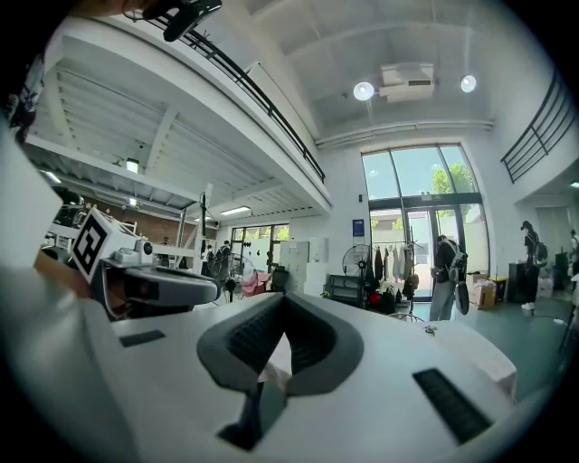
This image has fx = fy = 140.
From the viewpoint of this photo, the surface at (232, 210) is 366.5 centimeters away.
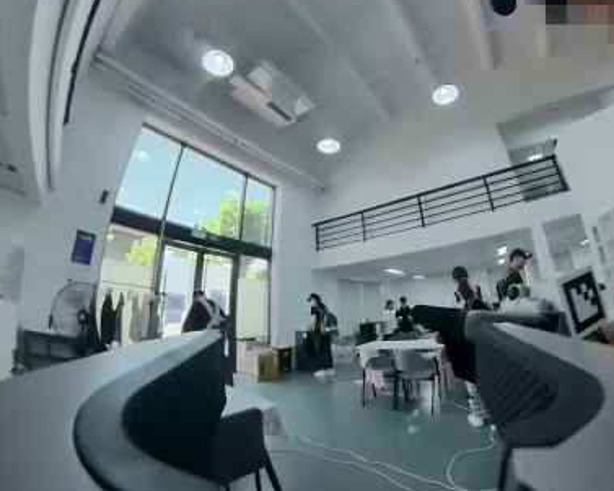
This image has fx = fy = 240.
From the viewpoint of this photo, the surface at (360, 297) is 810.4 centimeters away.
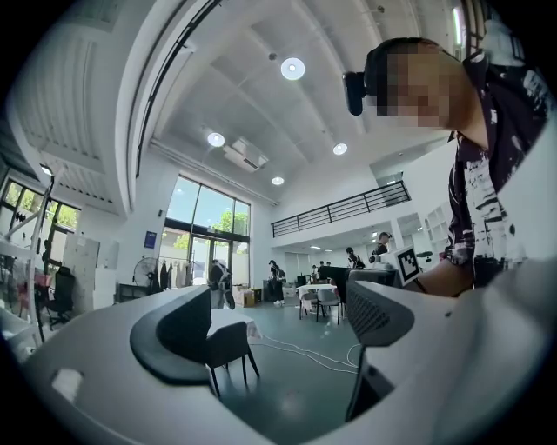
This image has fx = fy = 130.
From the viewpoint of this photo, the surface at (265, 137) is 472.6 centimeters away.
